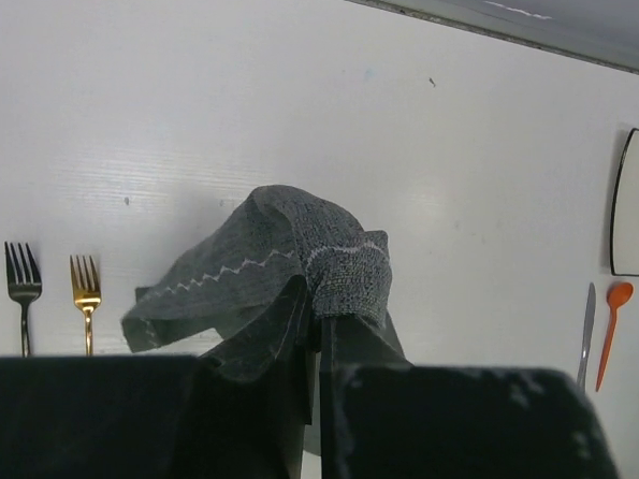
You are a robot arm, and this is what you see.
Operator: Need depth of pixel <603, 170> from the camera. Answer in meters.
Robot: 0.598 meters
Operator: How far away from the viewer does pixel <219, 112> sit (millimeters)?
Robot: 444 millimeters
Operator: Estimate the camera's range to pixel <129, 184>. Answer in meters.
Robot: 0.425 meters
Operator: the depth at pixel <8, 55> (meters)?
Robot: 0.388 meters
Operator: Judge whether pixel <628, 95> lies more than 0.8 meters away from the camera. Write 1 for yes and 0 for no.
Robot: 0
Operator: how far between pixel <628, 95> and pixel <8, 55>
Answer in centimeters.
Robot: 77.3 centimeters
